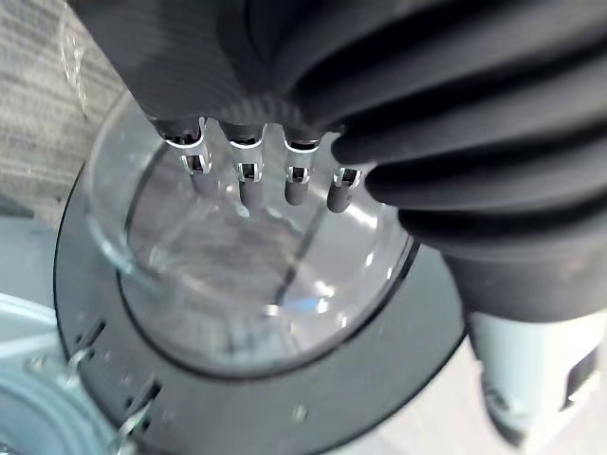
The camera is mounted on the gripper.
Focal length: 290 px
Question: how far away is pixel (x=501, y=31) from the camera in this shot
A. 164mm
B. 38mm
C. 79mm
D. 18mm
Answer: B

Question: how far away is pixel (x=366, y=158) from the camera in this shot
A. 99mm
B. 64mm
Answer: B

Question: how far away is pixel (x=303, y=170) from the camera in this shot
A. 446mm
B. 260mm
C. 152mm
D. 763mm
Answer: C

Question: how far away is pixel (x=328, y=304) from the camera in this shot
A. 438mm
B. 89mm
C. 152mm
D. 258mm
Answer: D

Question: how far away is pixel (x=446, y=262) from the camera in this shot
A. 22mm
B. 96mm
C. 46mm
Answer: B

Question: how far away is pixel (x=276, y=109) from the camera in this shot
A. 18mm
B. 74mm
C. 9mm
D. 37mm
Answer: B

